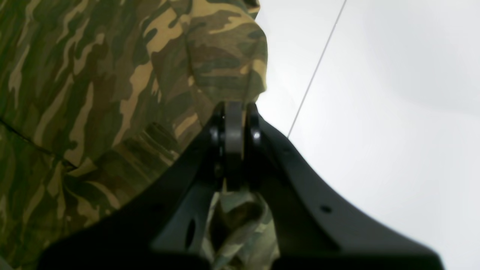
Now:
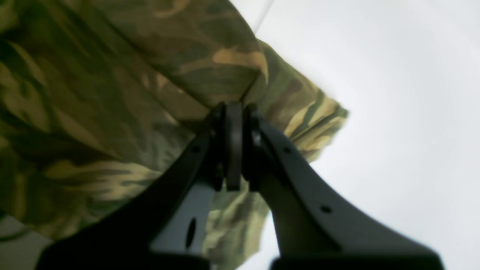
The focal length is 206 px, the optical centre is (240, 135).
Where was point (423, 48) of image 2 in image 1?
[446, 148]
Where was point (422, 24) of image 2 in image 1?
[438, 128]
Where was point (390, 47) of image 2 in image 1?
[411, 154]
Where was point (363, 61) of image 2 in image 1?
[386, 170]
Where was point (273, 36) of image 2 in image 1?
hidden
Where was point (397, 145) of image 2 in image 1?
[448, 247]
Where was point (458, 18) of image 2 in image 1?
[475, 115]
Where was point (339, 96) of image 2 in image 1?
[370, 205]
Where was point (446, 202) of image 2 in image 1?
out of view
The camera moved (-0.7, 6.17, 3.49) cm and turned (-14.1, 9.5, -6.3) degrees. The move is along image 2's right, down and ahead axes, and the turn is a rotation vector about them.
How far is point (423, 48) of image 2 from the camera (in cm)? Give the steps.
In image 1: (446, 148)
Lens distortion: small
With the camera's turn undone = (446, 148) rotated by (14.1, -9.5, 6.3) degrees = (388, 117)
Shift in y = 117 - 48 = 69 px
Pixels from centre = 117 - 135 = -18 px
Depth = (focal length · move down - pixels from centre · move ahead) / shift = (206 · 6.17 - (-18) · 3.49) / 69 = (1271.02 - (-62.82)) / 69 = 1333.84 / 69 = 19.3 cm
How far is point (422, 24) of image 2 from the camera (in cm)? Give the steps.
In image 1: (438, 128)
Lens distortion: small
With the camera's turn undone = (438, 128) rotated by (14.1, -9.5, 6.3) degrees = (387, 98)
Shift in y = 98 - 24 = 74 px
Pixels from centre = 98 - 135 = -37 px
Depth = (focal length · move down - pixels from centre · move ahead) / shift = (206 · 6.17 - (-37) · 3.49) / 74 = (1271.02 - (-129.13)) / 74 = 1400.15 / 74 = 18.9 cm
